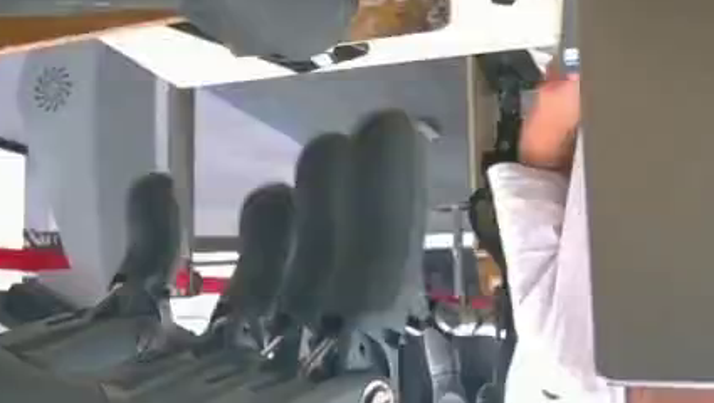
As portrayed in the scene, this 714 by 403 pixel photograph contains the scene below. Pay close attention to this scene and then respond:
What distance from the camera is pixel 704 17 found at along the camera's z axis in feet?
1.123

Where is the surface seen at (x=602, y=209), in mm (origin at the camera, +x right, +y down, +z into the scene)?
(103, 4, 309)

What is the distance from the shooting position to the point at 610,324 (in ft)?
0.934

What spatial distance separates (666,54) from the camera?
1.107ft

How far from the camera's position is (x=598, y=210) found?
0.309 metres

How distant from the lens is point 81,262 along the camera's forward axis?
1.343 meters

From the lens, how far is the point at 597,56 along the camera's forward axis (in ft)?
1.132

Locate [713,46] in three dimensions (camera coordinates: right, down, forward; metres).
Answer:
(0.160, -0.069, 0.334)

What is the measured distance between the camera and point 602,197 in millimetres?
311

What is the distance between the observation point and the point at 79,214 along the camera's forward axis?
1.350 metres

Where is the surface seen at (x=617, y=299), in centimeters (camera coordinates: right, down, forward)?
(10.3, 3.9, 28.9)

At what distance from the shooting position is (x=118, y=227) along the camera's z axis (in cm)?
136.0
